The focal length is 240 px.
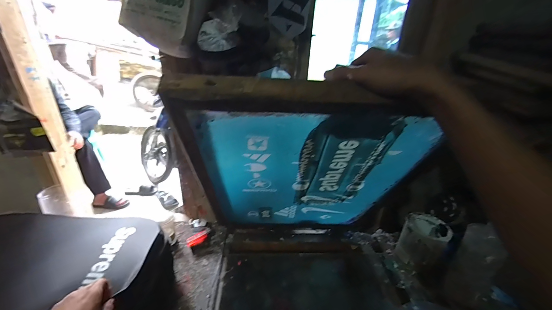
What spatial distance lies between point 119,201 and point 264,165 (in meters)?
1.68

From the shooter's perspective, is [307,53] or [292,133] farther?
[307,53]

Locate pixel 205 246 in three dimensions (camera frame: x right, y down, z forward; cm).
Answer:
(-21.1, 27.5, 70.9)

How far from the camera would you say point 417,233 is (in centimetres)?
61.1

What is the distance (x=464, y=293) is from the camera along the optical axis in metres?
0.55

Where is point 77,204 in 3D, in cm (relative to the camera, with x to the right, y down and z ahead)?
(-128.2, 32.1, 153.2)

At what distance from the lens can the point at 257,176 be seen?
471 mm

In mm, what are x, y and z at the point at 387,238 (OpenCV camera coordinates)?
(354, 266, 757)

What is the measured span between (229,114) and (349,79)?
16.6cm

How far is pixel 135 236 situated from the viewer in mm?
539

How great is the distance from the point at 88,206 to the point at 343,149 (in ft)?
6.03

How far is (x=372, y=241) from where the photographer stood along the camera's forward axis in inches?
29.87

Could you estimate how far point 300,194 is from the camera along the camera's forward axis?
1.772 ft

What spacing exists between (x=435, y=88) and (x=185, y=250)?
0.71 meters

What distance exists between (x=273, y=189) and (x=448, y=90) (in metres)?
0.36

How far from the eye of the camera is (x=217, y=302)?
57.1cm

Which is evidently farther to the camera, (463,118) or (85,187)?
(85,187)

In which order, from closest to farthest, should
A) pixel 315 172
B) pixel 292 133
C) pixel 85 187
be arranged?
pixel 292 133
pixel 315 172
pixel 85 187

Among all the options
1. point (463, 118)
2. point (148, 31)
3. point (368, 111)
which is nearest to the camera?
point (463, 118)

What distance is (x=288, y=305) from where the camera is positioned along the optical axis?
0.98 metres

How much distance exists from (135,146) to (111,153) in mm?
226

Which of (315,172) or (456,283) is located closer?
(315,172)

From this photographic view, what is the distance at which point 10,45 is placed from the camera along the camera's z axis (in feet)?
2.08
